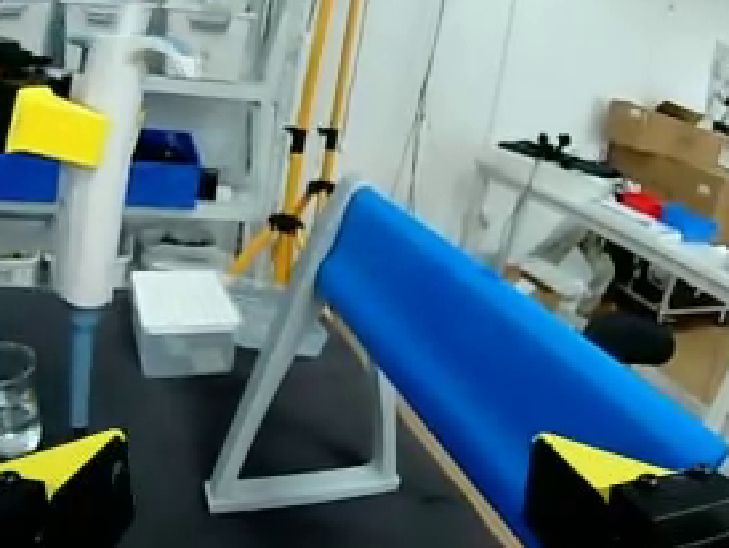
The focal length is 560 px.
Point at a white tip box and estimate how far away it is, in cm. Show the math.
Position in the image: (184, 320)
Endpoints: (133, 326), (239, 318)
Apparent size = √((239 − 133)² + (326 − 318)²) = 106 px
Physical size ≈ 11.2 cm
Depth = focal length × physical size ÷ apparent size = 560 × 11.2 ÷ 106 = 59.2 cm
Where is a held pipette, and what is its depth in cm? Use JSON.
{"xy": [86, 192], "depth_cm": 21.9}
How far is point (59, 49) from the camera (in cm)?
165.9
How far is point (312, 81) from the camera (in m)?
1.726
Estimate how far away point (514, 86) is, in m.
2.781
